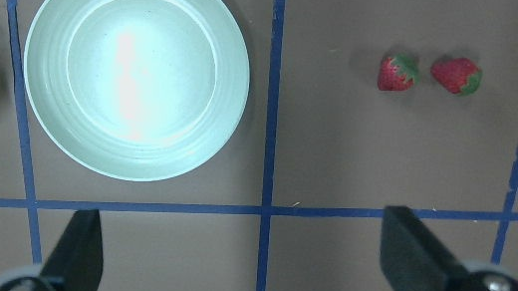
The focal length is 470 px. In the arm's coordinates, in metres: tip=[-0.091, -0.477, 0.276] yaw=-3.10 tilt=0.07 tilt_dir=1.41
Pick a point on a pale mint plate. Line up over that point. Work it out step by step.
Pale mint plate: pixel (137, 73)
Spot straight below the gripper: (231, 67)
Offset right in the image: about -0.084 m
Offset up in the image: about -0.006 m
Image right, in the arm's axes = (cos(yaw), sin(yaw)) = (cos(-3.10), sin(-3.10)) = (-0.999, -0.042)
Image up, in the arm's axes = (-sin(yaw), cos(yaw)) = (0.042, -0.999)
Move = offset right * image right + offset up * image up = -0.084 * (-0.999, -0.042) + (-0.006) * (0.042, -0.999) = (0.084, 0.010) m
Target = tip + move = (-0.091, -0.477) + (0.084, 0.010) = (-0.007, -0.467) m
Distance to move = sqrt(0.084^2 + 0.010^2) = 0.085 m
Already lined up (within 0.02 m)? 0.085 >= 0.02, so no
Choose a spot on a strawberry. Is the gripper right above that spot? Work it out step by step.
Strawberry: pixel (459, 75)
Spot straight below the gripper: (231, 67)
Offset right in the image: about 0.192 m
Offset up in the image: about -0.006 m
Image right, in the arm's axes = (cos(yaw), sin(yaw)) = (cos(-3.10), sin(-3.10)) = (-0.999, -0.042)
Image up, in the arm's axes = (-sin(yaw), cos(yaw)) = (0.042, -0.999)
Move = offset right * image right + offset up * image up = 0.192 * (-0.999, -0.042) + (-0.006) * (0.042, -0.999) = (-0.192, -0.002) m
Target = tip + move = (-0.091, -0.477) + (-0.192, -0.002) = (-0.283, -0.479) m
Distance to move = sqrt((-0.192)^2 + (-0.002)^2) = 0.192 m
Lined up (within 0.02 m)? 0.192 >= 0.02, so no
